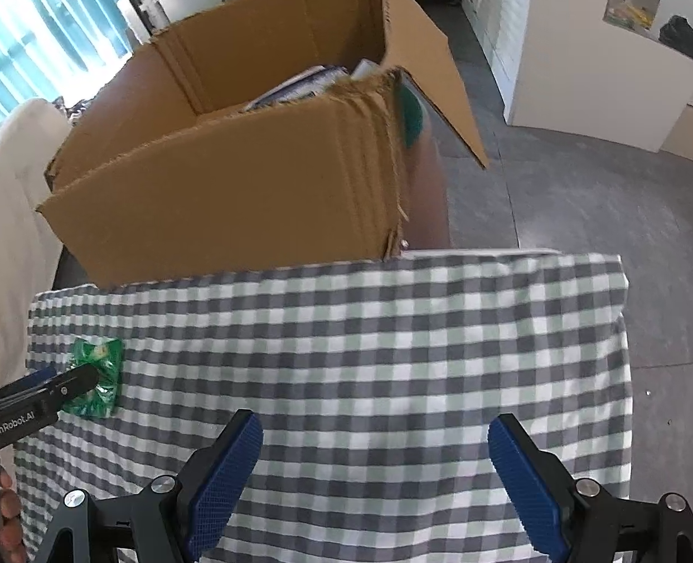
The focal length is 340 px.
[request] camera to the checked cloth near (376, 339) distance pls
(in cm)
[reply] 21.9
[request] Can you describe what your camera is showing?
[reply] A table covered with a dark and white checked cloth has an open cardboard box at its far edge and a small green packet on the left, with black gripper fingers in the foreground and a grey floor beyond.
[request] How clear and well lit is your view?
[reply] The view is fairly clear and evenly lit, with a brighter patch at the top left.
[request] Which one's nearer, the spot at (368, 412) or the spot at (126, 290)?
[reply] spot at (368, 412)
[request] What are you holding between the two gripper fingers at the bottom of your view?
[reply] Nothing; they're open and empty.
[request] What's the distance between the spot at (625, 175) and the spot at (368, 412), in cm?
[reply] 143.9
[request] Work out how far the checked cloth near (376, 339) is from the spot at (640, 244). (in cm)
[reply] 118.4
